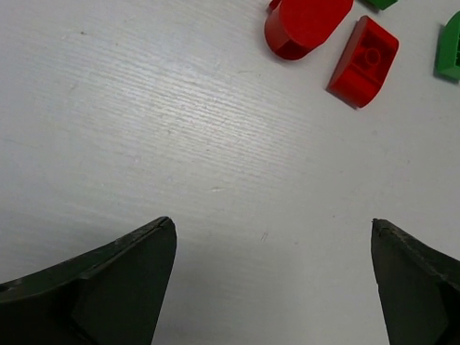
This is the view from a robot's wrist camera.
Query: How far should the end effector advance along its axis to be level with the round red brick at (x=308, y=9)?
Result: 0.155 m
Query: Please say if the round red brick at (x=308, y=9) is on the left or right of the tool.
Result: right
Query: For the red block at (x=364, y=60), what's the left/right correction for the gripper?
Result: 0.062 m to the right
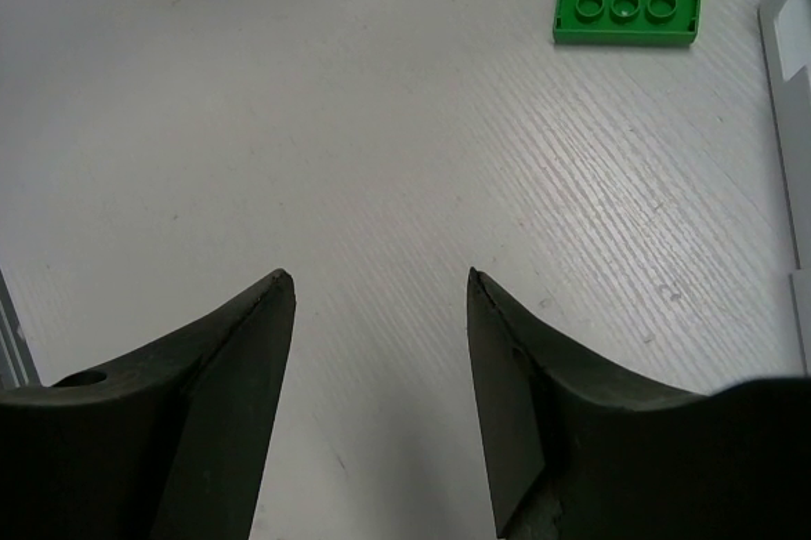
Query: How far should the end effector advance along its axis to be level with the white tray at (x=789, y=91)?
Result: 0.100 m
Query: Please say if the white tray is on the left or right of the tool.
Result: right
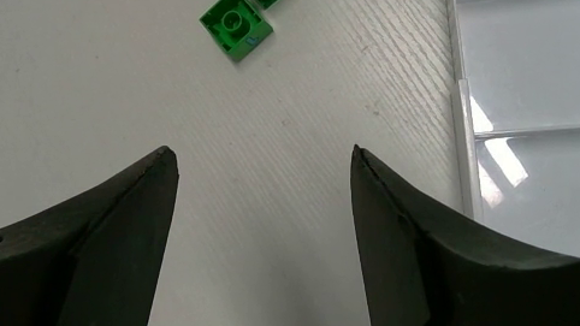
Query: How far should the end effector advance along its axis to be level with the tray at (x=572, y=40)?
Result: 0.112 m
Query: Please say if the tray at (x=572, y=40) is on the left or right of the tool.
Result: right
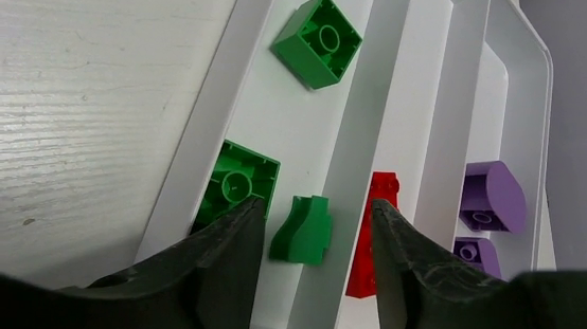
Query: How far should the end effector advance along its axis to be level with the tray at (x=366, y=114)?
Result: 0.077 m
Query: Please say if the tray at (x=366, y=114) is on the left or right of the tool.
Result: right
